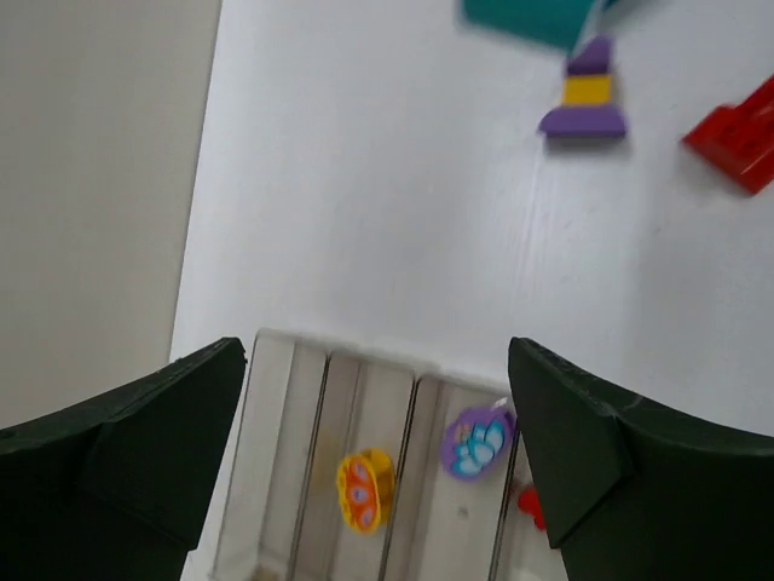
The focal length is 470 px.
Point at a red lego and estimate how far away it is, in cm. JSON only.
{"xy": [734, 138], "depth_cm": 30.2}
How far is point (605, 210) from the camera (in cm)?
36.4
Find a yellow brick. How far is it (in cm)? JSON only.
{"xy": [593, 90], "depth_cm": 33.8}
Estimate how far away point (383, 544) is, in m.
0.418
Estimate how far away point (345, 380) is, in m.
0.448
